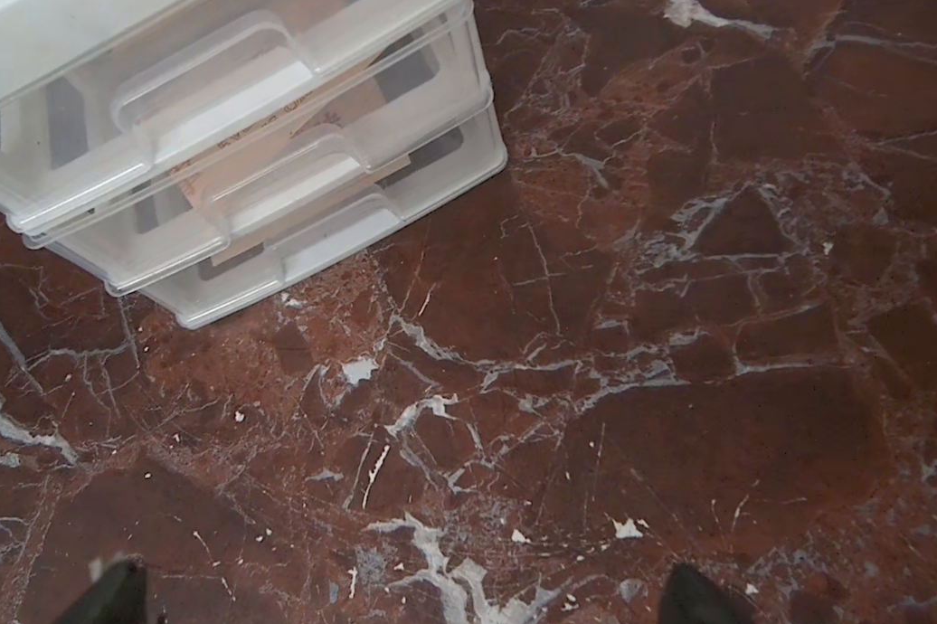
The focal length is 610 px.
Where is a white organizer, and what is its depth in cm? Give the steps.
Location: (461, 156)
Edge pixels: (171, 311), (500, 138)
Apparent span = √((500 - 171)² + (311 - 138)²) = 372 px
Physical span ≈ 22.4 cm
Distance from the camera = focal length × physical span / apparent span = 610 × 22.4 / 372 = 36.7 cm
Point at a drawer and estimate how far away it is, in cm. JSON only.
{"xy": [52, 152], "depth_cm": 26.3}
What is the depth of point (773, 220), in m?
0.322
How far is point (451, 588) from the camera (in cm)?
29.7
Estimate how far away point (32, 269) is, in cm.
46.7
